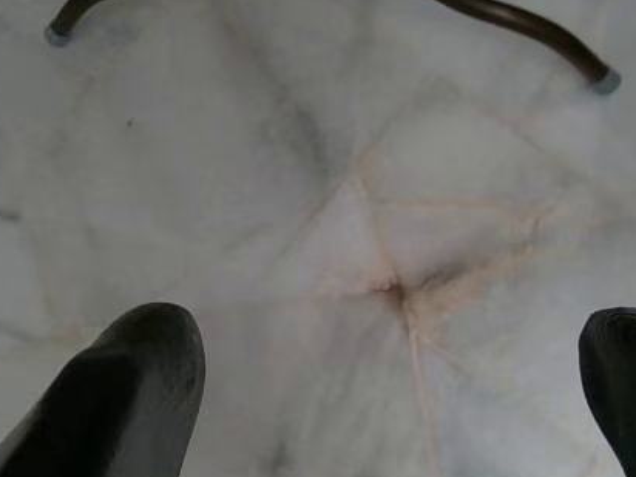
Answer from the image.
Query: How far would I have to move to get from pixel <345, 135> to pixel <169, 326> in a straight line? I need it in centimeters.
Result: 63.8 cm
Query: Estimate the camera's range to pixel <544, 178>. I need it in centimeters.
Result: 67.8 cm
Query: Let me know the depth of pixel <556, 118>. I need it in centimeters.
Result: 69.1 cm
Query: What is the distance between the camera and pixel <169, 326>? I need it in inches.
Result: 3.5 in
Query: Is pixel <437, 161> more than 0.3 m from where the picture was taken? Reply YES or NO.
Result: YES
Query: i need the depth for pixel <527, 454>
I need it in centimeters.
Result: 61.3 cm
